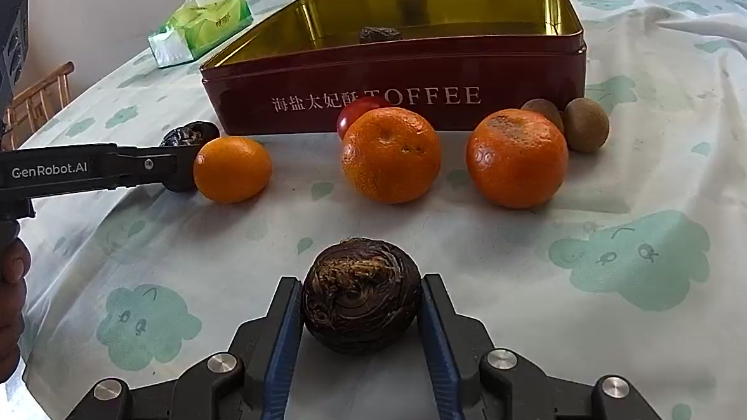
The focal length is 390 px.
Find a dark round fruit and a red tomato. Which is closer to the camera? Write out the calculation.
Dark round fruit: pixel (362, 285), depth: about 10.7 cm
Red tomato: pixel (366, 99), depth: about 19.5 cm
Compare the depths: 10.7 < 19.5
Closer: dark round fruit
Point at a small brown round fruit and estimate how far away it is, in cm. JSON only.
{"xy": [584, 116], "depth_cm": 15.4}
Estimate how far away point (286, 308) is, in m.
0.10
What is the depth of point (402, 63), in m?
0.19
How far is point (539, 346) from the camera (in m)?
0.10
